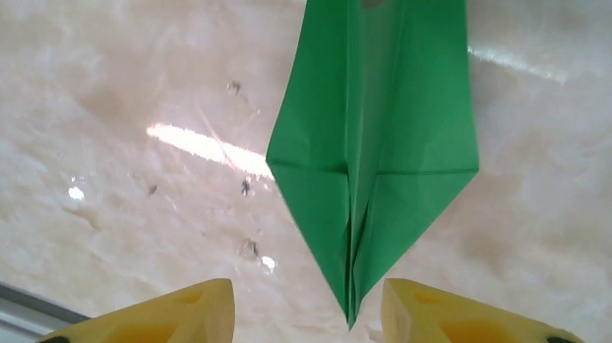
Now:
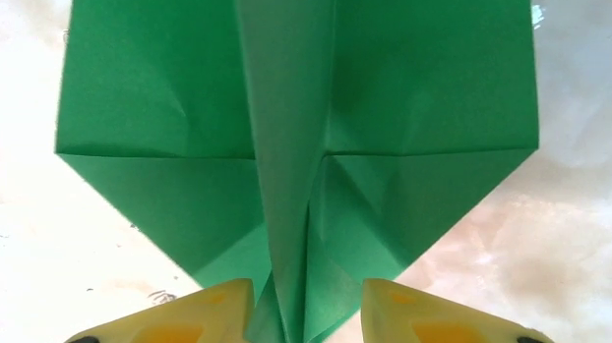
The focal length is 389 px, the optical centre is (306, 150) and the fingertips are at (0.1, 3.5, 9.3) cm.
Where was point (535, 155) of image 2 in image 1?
[478, 174]
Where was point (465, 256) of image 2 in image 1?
[436, 230]
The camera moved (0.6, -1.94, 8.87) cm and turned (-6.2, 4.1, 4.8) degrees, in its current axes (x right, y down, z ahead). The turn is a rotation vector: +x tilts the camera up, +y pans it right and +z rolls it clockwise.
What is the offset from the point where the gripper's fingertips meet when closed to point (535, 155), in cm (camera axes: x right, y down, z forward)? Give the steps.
In image 1: (478, 174)
Lens distortion: small
Without the rotation = (478, 174) rotated by (6.2, -4.1, -4.8) degrees = (445, 119)
Shift in x = 445 − 535 = -90 px
Pixels from centre = 445 − 306 = 139 px
Depth = (focal length × move right − pixels from centre × move ahead) ÷ shift = (389 × 0.6 − 139 × 8.87) ÷ (-90) = (233.4 − 1232.93) ÷ (-90) = -999.53 ÷ (-90) = 11.1 cm
Right of the camera = (x − centre x) × depth ÷ focal length = (535 − 306) × 11.1 ÷ 389 = 6.5 cm
Down from the camera = (y − centre y) × depth ÷ focal length = (155 − 150) × 11.1 ÷ 389 = 0.1 cm
From the fingertips = (right, down, depth) − fingertips = (6.5, 0.1, 11.1) − (0.1, 3.5, 9.3) = (6.4, -3.4, 1.8) cm
Between the fingers? no
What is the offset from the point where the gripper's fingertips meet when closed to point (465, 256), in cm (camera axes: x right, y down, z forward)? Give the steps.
In image 1: (436, 230)
Lens distortion: small
Without the rotation = (436, 230) rotated by (6.2, -4.1, -4.8) degrees = (408, 176)
Shift in y = 176 − 256 = -80 px
Pixels from centre = 176 − 150 = 26 px
Depth = (focal length × move down − pixels from centre × move ahead) ÷ shift = (389 × (-1.94) − 26 × 8.87) ÷ (-80) = (-754.66 − 230.62) ÷ (-80) = -985.28 ÷ (-80) = 12.3 cm
Right of the camera = (x − centre x) × depth ÷ focal length = (465 − 306) × 12.3 ÷ 389 = 5.0 cm
Down from the camera = (y − centre y) × depth ÷ focal length = (256 − 150) × 12.3 ÷ 389 = 3.4 cm
From the fingertips = (right, down, depth) − fingertips = (5.0, 3.4, 12.3) − (0.1, 3.5, 9.3) = (4.9, -0.1, 3.0) cm
Between the fingers? no
